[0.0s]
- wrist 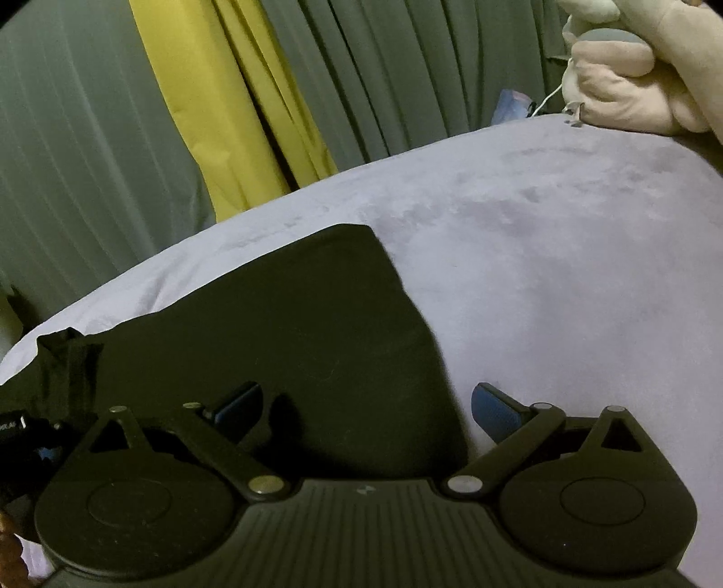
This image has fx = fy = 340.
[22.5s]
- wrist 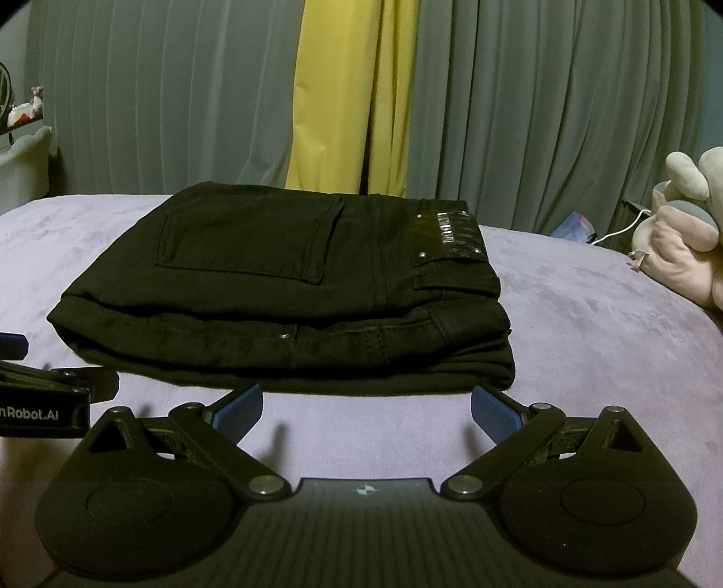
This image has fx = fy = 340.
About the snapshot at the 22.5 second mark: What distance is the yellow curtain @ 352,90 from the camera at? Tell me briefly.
81.5 cm, roughly.
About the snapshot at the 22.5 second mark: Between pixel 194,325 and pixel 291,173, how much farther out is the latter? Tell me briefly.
Around 75.9 cm, I think.
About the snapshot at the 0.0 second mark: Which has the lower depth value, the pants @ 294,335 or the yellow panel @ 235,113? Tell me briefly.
The pants, I think.
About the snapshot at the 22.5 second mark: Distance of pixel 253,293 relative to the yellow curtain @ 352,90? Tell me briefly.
Close to 87.3 cm.
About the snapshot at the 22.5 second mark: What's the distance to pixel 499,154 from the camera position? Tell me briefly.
Estimated at 100.0 cm.
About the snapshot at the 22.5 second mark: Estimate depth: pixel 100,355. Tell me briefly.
Pixel 100,355 sits about 17.0 cm away.
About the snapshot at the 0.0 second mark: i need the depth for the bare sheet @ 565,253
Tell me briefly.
That's 20.0 cm.
